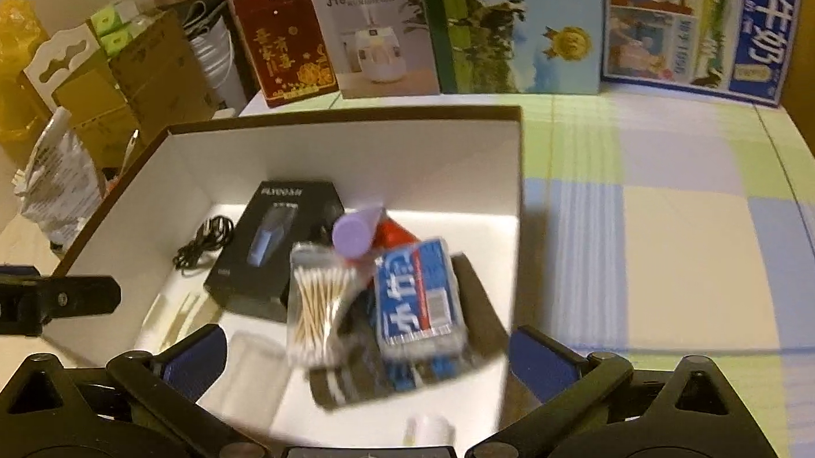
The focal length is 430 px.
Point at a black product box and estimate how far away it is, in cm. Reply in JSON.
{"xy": [277, 253], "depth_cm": 34.2}
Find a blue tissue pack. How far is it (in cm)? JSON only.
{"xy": [419, 299], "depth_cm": 27.8}
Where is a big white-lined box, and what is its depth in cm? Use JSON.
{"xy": [428, 149], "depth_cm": 33.7}
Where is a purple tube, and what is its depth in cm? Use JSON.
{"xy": [355, 233], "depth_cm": 30.0}
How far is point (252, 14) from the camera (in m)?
0.495
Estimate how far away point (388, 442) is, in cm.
26.5
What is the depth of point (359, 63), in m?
0.522
